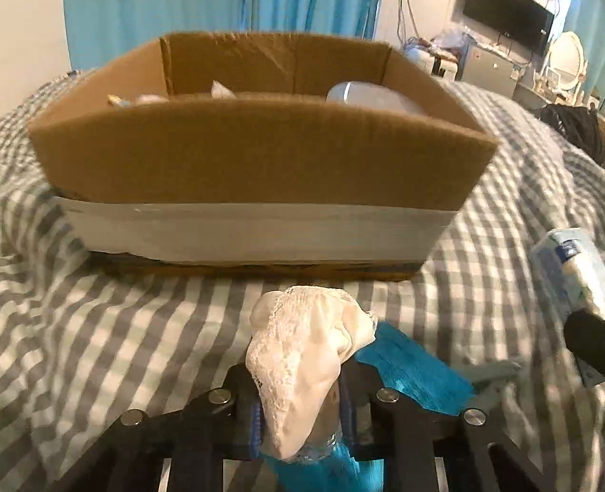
Can you tell how far the bright blue packet at (x=412, y=369) is from the camera (millimetres)? Digits only.

122

The open cardboard box at (x=260, y=165) and the point at (x=480, y=204): which one is nearer to the camera?

open cardboard box at (x=260, y=165)

Is the distance from the camera to the point at (x=369, y=37) smaller than the distance from the camera to the point at (x=303, y=193)?

no

So how far away from us is the point at (x=185, y=391) in this picture (millimetres)? Digits only.

121

